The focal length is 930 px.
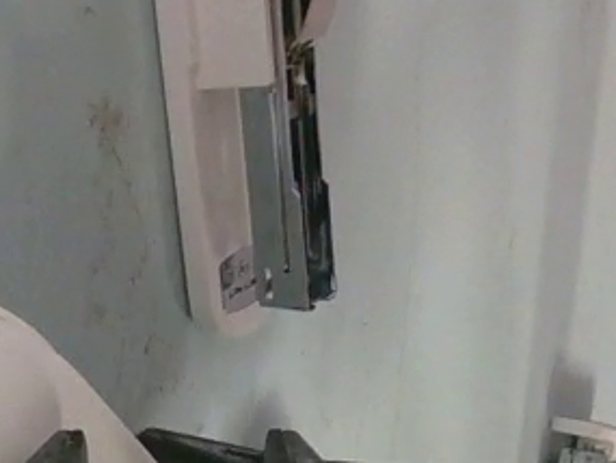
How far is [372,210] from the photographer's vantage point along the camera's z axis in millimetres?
318

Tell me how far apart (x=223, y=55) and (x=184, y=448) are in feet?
0.286

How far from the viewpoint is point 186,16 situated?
0.683ft

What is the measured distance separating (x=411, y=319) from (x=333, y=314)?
6.2 centimetres

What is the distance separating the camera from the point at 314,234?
22.1cm

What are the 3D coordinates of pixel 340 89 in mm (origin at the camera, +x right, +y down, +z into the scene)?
(9, -42, 292)

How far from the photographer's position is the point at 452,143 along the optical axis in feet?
1.230

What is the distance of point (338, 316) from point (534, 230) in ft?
0.678

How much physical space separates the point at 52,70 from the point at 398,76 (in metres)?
0.165

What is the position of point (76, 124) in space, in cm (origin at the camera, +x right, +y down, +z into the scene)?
(-4.8, -2.2, 19.2)

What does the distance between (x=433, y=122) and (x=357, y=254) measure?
72 millimetres

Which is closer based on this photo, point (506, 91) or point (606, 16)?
point (506, 91)

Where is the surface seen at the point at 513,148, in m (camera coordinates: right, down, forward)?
(0.090, -0.036, 0.437)

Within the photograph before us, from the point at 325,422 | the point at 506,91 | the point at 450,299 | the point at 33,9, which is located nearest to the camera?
the point at 33,9

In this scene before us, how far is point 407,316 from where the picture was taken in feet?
1.147

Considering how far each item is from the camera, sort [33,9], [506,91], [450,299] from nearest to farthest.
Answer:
[33,9], [450,299], [506,91]

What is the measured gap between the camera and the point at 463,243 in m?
0.394

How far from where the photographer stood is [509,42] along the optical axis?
0.420 meters

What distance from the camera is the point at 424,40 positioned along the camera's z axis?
0.345m

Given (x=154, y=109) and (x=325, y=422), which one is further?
(x=325, y=422)

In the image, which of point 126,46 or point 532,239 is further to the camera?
point 532,239

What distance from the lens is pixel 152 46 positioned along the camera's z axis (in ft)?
0.695

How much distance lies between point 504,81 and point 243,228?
0.224 meters
